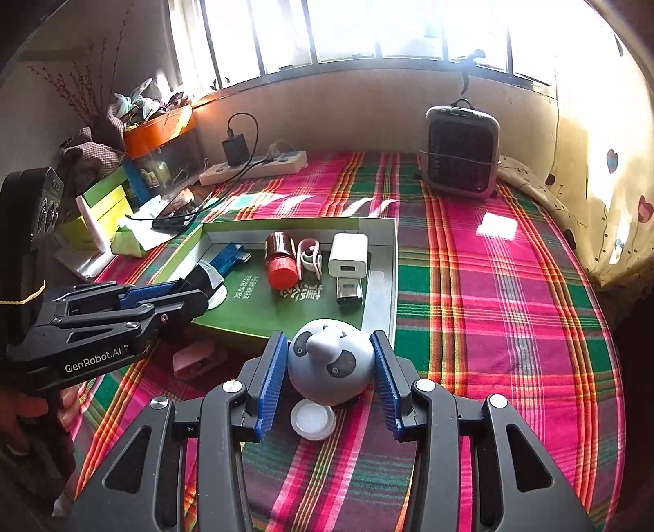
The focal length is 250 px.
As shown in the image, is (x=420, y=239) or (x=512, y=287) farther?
(x=420, y=239)

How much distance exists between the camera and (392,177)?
1.315 feet

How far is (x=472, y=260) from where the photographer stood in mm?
235

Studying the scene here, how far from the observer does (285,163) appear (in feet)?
1.502

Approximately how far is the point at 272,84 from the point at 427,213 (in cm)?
47.6

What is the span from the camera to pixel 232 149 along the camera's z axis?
0.481m

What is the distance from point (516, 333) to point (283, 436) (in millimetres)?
203

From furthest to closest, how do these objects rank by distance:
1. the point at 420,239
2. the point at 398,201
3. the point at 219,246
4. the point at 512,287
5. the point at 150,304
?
the point at 398,201 > the point at 219,246 > the point at 420,239 > the point at 512,287 > the point at 150,304

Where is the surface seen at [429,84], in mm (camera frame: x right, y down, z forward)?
(209, -380, 365)

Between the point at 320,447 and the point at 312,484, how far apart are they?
2.8 centimetres

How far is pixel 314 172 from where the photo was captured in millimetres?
456

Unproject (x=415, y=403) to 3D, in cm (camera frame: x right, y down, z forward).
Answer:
(3.0, 4.3, 7.3)

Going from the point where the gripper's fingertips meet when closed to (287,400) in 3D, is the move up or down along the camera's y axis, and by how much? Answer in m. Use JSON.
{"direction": "down", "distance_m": 0.054}

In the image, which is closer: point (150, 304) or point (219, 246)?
point (150, 304)

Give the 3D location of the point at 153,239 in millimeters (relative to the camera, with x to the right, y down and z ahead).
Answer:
(-278, -57, 335)

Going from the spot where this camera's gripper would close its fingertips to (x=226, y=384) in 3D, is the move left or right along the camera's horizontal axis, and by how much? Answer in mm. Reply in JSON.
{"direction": "left", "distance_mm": 36}

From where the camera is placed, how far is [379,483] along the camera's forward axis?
0.370 feet

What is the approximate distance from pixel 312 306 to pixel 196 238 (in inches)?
7.28

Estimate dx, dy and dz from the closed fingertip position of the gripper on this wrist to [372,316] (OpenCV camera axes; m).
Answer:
(0.038, -0.002, 0.074)

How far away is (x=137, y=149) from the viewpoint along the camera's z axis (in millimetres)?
460

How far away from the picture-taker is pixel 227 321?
0.221 m

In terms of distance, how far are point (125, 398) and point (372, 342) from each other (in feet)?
0.797

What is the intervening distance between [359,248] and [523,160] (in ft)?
1.602

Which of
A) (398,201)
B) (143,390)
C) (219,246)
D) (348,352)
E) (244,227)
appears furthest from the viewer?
(398,201)

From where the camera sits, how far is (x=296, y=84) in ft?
1.475

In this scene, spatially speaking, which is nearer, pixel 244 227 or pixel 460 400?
pixel 460 400

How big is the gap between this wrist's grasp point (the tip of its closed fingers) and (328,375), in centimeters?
2.9
